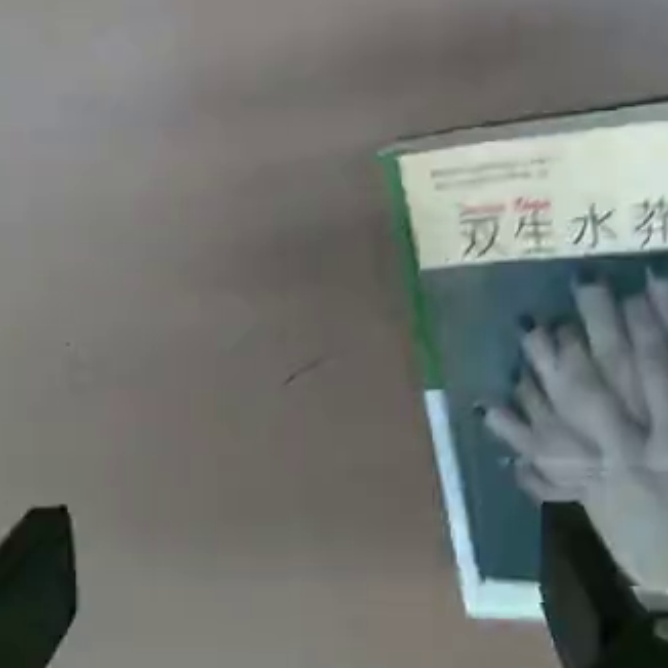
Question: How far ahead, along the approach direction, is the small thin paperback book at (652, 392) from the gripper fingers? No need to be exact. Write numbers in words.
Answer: One hundred seventy millimetres.

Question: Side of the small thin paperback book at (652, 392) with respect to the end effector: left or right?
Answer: Right.

